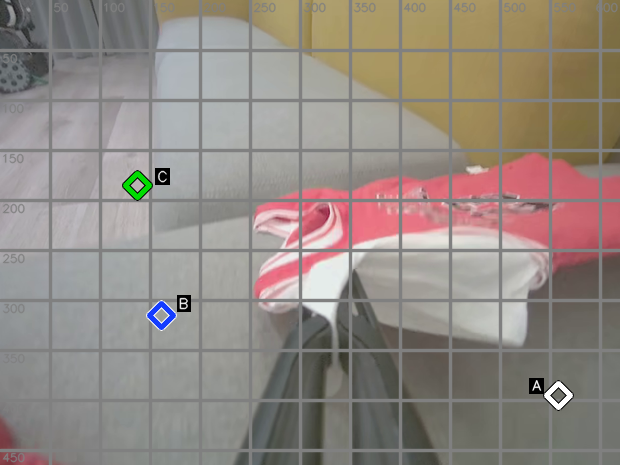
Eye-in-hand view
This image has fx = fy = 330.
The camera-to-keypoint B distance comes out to 0.240 m.
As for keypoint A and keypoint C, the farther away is keypoint C.
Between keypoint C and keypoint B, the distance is 1.065 m.
